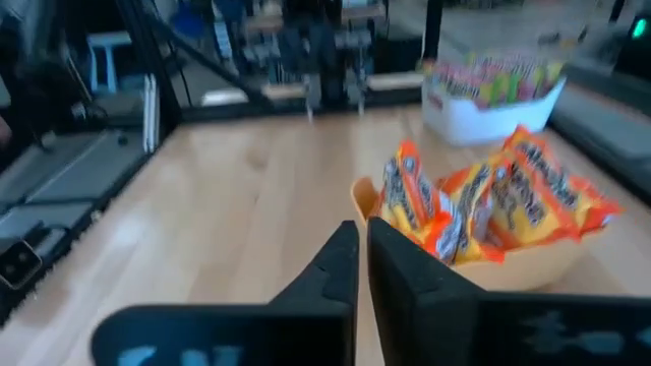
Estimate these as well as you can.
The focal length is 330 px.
Can you tell how far point (184, 256) is from the camera? 39.3 centimetres
Q: distance between point (184, 256) and point (299, 26)? 31.7 centimetres
Depth of point (442, 154) from the viewer? 51.1 centimetres
How far is point (274, 18) from where the picture was taken? 43.1 centimetres
